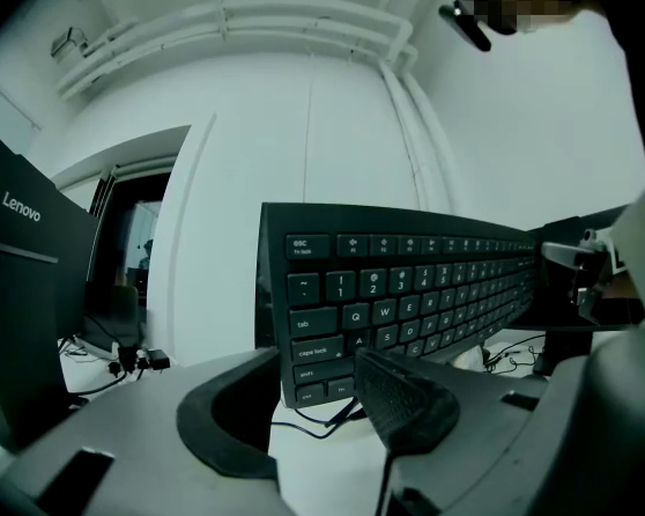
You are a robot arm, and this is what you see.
A string stretched from the point at (239, 212) to the point at (230, 307) would measure 33 cm.
Looking at the point at (368, 380) and the point at (230, 307), the one further back is the point at (230, 307).
The scene depth at the point at (275, 124) is 69 cm.
Straight-line distance, the point at (420, 164) to the point at (317, 148): 46 cm.
Measured from the camera, the point at (420, 164) is 68 cm away.
The distance from the camera to the point at (363, 182) is 70 cm.
Of the pair the point at (317, 148) and the point at (239, 212), the one farther out is the point at (317, 148).
